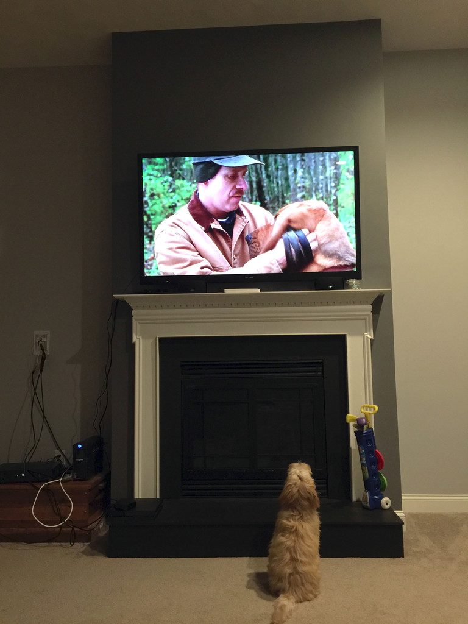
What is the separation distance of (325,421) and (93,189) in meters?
2.00

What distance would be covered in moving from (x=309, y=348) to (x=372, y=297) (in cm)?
43

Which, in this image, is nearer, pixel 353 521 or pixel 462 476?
pixel 353 521

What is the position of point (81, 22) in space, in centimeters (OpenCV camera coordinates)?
(-87, -164, 306)

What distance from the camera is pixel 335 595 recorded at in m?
2.07

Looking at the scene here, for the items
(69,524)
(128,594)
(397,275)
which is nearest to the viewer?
(128,594)

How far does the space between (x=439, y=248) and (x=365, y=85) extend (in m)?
1.06

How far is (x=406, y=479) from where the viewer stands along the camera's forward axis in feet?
10.5

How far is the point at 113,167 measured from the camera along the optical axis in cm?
311

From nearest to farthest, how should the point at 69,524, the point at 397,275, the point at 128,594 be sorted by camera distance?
the point at 128,594 → the point at 69,524 → the point at 397,275

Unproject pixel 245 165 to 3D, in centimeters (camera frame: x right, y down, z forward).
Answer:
(6, -80, 295)

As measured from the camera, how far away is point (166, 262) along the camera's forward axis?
295 centimetres

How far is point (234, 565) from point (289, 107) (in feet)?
7.90

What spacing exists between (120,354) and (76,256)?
0.77 meters

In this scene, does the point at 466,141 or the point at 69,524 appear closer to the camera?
the point at 69,524

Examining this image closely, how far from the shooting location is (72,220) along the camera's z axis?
134 inches

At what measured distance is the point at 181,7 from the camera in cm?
291

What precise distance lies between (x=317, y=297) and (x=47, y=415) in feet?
5.88

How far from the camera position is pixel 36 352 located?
3320 millimetres

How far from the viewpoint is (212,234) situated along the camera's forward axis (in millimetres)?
2938

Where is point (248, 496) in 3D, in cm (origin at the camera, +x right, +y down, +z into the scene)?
(8, 99, 289)

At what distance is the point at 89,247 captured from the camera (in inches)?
133
